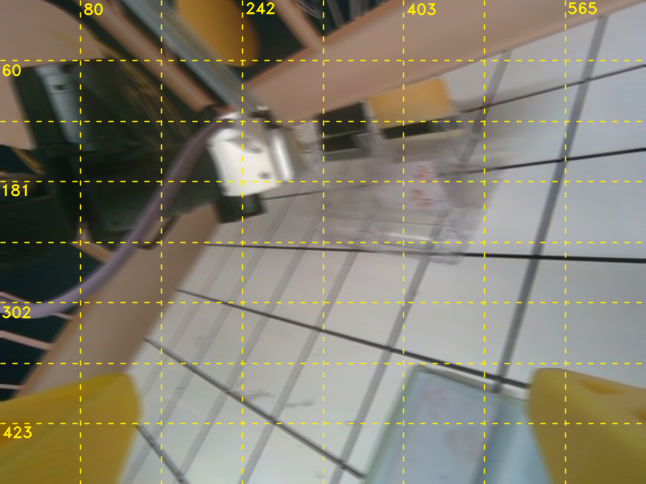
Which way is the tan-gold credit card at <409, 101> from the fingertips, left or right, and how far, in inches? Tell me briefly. 2.9 inches to the right, roughly.
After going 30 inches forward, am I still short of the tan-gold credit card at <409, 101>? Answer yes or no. no
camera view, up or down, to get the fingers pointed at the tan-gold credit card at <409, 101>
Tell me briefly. Needs to go up.
